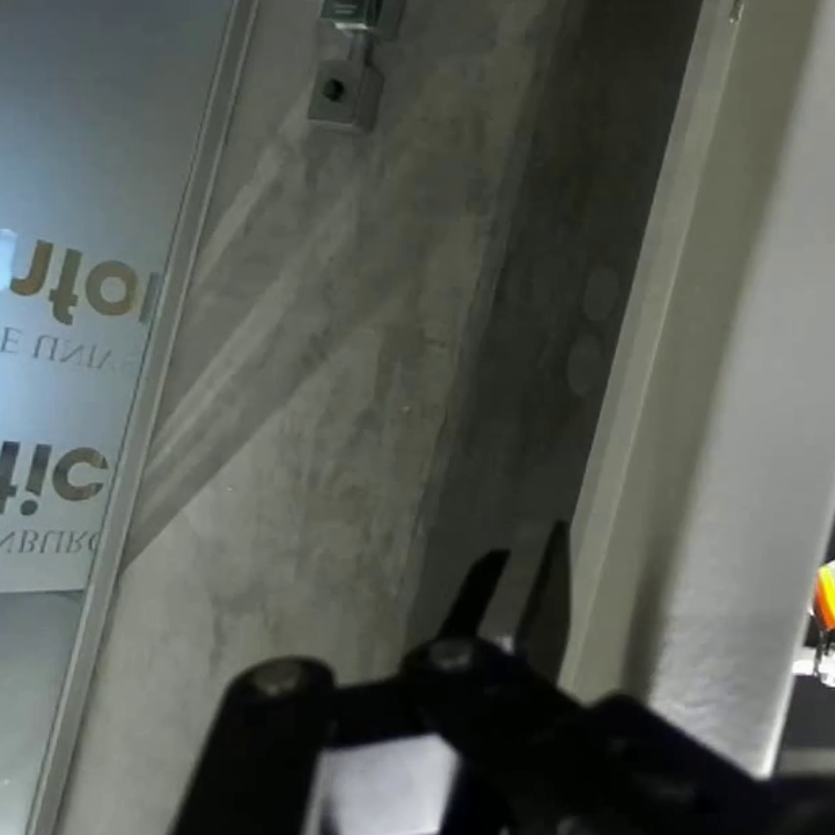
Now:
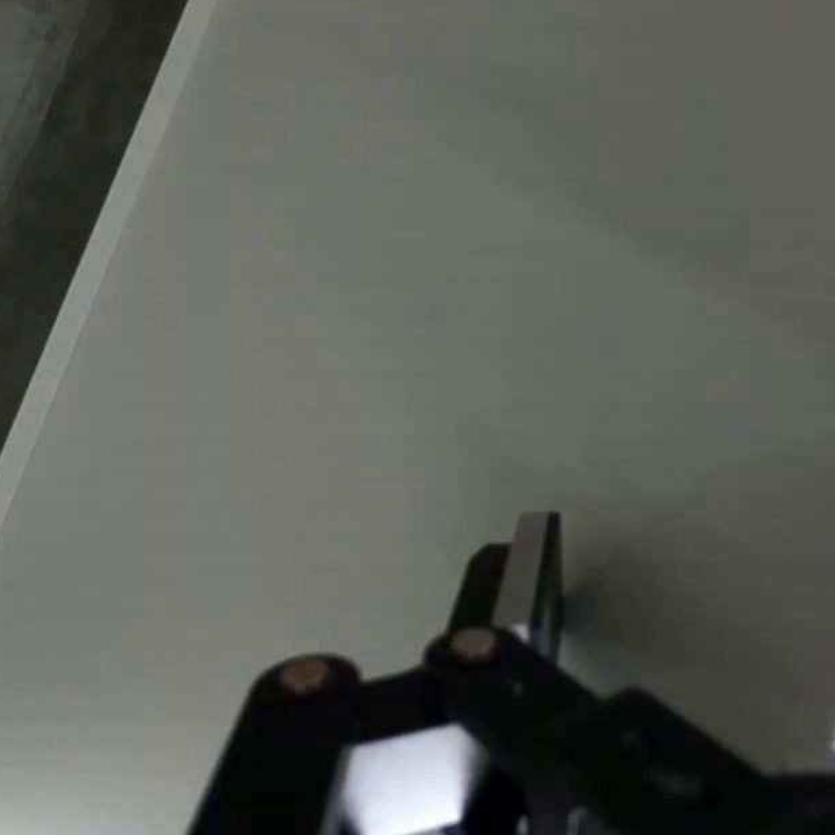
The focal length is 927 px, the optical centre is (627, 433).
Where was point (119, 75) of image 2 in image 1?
[548, 254]
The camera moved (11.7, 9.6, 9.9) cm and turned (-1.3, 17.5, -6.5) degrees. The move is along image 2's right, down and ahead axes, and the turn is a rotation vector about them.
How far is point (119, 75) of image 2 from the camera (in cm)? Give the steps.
Same point in image 1: (548, 254)
Lens distortion: small
Without the rotation = (548, 254) rotated by (1.3, -17.5, 6.5) degrees = (270, 192)
Parallax in x = 270 − 119 = 151 px
Pixels from centre = 270 − 627 = -357 px
Depth = (focal length × move right − pixels from centre × move ahead) / parallax = (927 × 11.7 − (-357) × 9.9) / 151 = (10845.9 − (-3534.3)) / 151 = 14380.2 / 151 = 95.2 cm
